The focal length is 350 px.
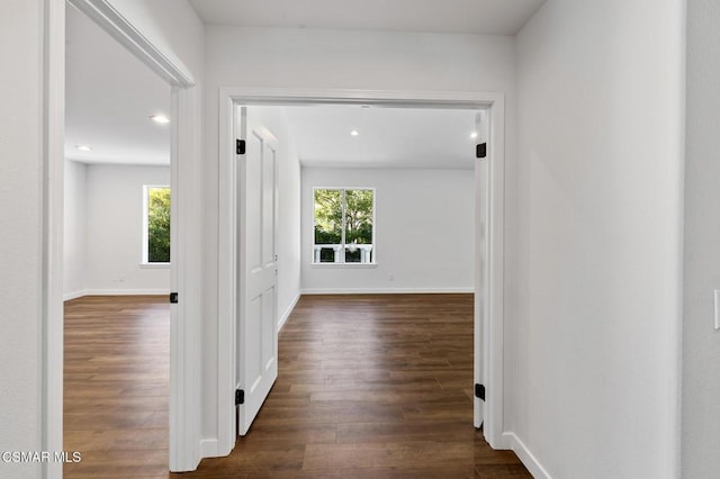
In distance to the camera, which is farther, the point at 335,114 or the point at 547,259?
the point at 335,114

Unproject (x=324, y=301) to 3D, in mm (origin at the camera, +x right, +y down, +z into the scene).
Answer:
(-642, 1131, 6402)

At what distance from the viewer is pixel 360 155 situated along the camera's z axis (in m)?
6.46

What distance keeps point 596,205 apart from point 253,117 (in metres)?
2.04

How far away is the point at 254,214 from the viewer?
243cm

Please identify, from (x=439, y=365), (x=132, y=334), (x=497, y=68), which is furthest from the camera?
(x=132, y=334)

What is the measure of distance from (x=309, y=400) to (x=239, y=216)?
1460mm

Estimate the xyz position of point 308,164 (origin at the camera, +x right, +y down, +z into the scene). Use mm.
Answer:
(-1011, -1478, 6984)

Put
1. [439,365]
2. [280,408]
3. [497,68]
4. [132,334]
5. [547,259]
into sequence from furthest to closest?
[132,334] → [439,365] → [280,408] → [497,68] → [547,259]

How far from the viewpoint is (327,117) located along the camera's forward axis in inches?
199

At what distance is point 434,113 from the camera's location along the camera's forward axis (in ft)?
16.0

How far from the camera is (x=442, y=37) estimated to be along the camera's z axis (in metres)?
2.10

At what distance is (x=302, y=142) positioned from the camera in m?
5.88

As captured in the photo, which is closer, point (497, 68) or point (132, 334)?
point (497, 68)

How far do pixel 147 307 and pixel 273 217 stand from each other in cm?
433

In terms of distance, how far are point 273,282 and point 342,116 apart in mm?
2979

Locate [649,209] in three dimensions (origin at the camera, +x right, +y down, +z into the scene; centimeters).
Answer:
(96, -10, 118)

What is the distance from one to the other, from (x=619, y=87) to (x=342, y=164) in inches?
232

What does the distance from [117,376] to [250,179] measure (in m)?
2.29

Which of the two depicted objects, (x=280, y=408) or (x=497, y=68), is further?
(x=280, y=408)

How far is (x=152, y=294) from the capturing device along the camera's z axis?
705 centimetres

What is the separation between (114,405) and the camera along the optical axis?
8.51 feet

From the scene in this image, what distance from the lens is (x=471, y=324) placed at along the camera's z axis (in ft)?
16.0
